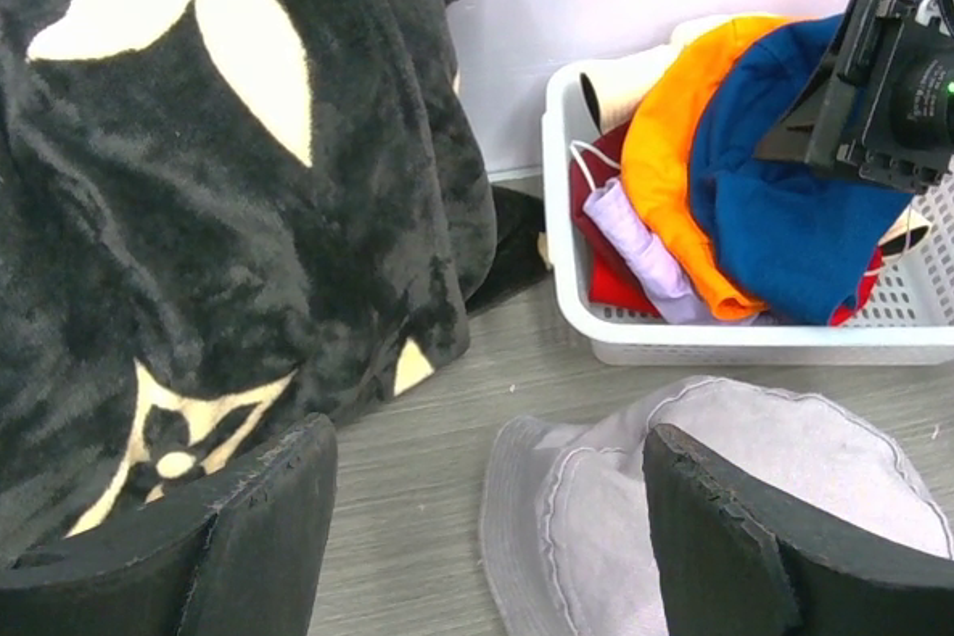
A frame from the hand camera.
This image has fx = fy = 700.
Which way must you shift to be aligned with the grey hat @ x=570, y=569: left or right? Right
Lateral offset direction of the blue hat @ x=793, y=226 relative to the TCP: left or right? Right
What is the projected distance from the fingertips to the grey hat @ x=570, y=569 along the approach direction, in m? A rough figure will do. 0.02 m
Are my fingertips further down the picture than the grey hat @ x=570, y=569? No
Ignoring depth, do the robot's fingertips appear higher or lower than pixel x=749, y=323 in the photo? Lower
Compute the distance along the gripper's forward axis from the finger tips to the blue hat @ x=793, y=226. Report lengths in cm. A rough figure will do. 30 cm
